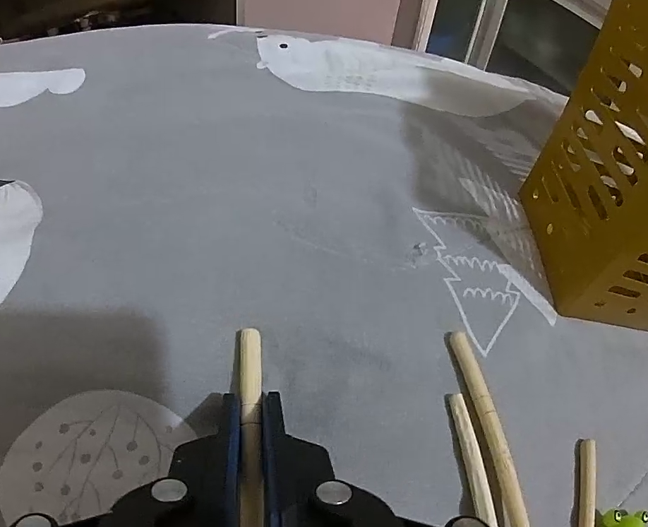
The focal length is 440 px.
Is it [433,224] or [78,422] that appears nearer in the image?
[78,422]

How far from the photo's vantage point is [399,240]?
168 mm

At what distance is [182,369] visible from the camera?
0.122 meters

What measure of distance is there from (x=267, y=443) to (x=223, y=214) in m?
0.094

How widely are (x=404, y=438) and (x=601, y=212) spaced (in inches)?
4.47

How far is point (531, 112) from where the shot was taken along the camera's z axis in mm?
247

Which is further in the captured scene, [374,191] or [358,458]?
[374,191]

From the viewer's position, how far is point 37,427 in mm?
101

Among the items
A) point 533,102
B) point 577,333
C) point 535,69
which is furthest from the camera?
point 535,69

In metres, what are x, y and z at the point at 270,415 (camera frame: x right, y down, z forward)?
(-0.013, 0.038, 0.103)

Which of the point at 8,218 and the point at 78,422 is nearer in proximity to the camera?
the point at 78,422

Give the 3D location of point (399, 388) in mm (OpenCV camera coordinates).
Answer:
(25, 38, 132)

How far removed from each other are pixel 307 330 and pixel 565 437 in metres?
0.102

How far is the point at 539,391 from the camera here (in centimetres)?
14.0

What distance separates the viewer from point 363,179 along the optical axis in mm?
185

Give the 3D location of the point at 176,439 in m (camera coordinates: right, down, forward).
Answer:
(-0.040, 0.049, 0.110)

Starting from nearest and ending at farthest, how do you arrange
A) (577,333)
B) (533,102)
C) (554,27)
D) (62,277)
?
(62,277) → (577,333) → (533,102) → (554,27)

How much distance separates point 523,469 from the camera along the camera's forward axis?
0.122 meters

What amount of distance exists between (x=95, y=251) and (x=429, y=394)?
125 mm

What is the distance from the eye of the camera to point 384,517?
0.067 m

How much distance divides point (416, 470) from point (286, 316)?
0.208ft

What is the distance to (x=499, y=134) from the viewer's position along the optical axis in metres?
0.231

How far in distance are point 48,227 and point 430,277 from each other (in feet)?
0.482
